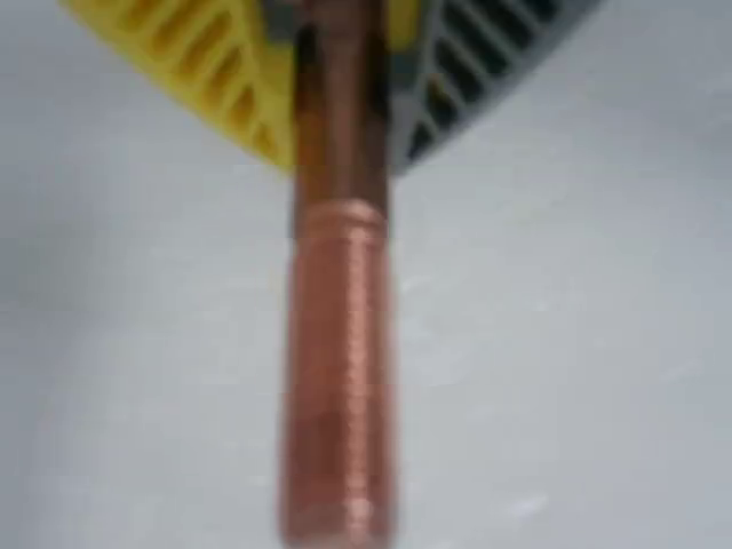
(1) Could you estimate how far the spot at <471, 145> is from the camera? (Unit: mm)
Solution: 174
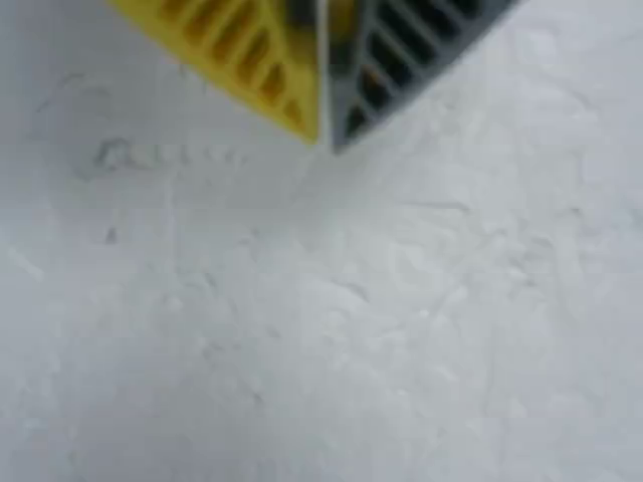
(2) Could you estimate how far the spot at <127, 298> is from the camera? (Unit: mm)
Solution: 154
